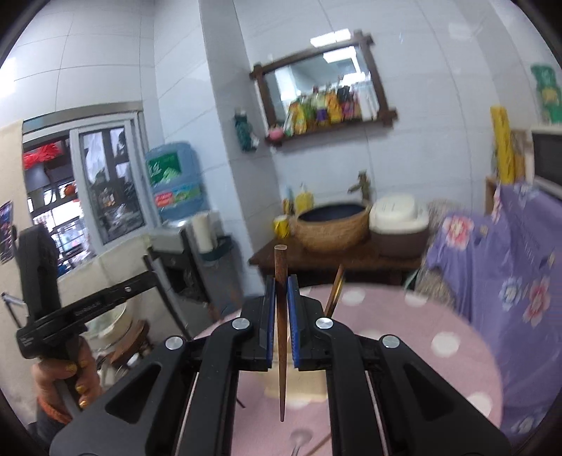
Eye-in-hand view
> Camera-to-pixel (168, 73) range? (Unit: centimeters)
94.8
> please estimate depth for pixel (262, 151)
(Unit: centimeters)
121.8
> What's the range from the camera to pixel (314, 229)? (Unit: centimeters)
86.6
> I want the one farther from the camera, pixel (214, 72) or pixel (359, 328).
pixel (214, 72)
